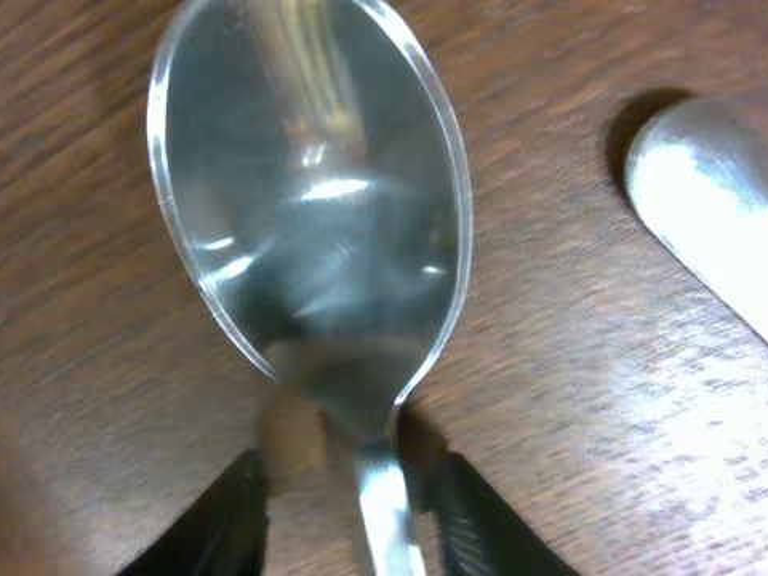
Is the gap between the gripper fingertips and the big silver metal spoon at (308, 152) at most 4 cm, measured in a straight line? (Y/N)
N
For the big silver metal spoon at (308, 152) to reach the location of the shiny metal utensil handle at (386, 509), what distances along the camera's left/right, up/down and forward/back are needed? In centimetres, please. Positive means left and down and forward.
-1.4, 6.3, 1.5
